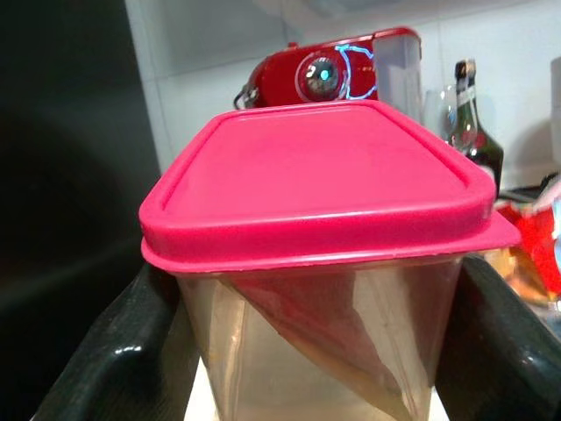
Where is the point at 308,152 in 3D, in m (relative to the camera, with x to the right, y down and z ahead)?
(0.006, -0.014, 0.086)

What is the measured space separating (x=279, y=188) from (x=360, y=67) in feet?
1.54

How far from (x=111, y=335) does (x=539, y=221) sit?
0.25m

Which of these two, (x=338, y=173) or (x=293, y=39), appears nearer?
(x=338, y=173)

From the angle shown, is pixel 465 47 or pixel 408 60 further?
pixel 465 47

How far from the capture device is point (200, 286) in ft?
0.21

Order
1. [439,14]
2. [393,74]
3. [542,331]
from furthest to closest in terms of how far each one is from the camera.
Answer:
[439,14] → [393,74] → [542,331]

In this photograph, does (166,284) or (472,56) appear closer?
(166,284)

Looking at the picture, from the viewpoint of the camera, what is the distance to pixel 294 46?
0.56 meters

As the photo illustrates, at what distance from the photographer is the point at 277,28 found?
70.1 centimetres

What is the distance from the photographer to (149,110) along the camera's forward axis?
75.0cm

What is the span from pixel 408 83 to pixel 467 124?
0.16m

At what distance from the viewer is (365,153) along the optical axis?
0.265 feet

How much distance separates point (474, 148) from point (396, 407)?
58.5 centimetres

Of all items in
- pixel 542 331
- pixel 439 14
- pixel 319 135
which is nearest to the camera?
pixel 542 331

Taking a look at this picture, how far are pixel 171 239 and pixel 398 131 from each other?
0.217 feet

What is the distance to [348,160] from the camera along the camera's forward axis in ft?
0.26

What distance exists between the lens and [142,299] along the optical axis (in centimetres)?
6.4

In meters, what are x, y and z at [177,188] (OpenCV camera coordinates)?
(-0.022, -0.005, 0.074)

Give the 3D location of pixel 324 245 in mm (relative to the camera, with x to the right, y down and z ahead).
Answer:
(6, 5, 56)

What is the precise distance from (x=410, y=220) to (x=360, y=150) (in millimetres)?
33

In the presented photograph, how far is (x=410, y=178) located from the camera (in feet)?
0.22

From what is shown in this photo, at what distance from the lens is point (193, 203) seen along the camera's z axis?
0.06 meters
